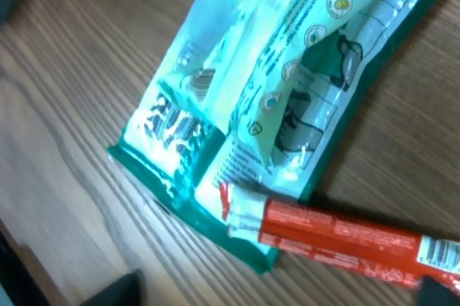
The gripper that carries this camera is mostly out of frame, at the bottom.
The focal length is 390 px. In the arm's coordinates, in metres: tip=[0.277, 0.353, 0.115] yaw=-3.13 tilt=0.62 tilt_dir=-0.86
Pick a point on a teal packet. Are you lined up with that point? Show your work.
Teal packet: at (180, 156)
Spot straight below the gripper: (371, 227)
Offset right in the picture ≈ -0.123 m
Offset up in the picture ≈ 0.036 m
Picture right, in the arm's axes = (cos(yaw), sin(yaw)) = (cos(-3.13), sin(-3.13)) = (-1.000, -0.012)
Picture up, in the arm's axes = (-sin(yaw), cos(yaw)) = (0.012, -1.000)
Move = offset right · picture right + offset up · picture up = -0.123 · (-1.000, -0.012) + 0.036 · (0.012, -1.000) = (0.123, -0.035) m
Goal = tip + move = (0.277, 0.353) + (0.123, -0.035) = (0.400, 0.318) m
Distance to move = √(0.123² + (-0.035)²) = 0.128 m
Lined up (within 0.02 m)? 0.128 ≥ 0.02, so no
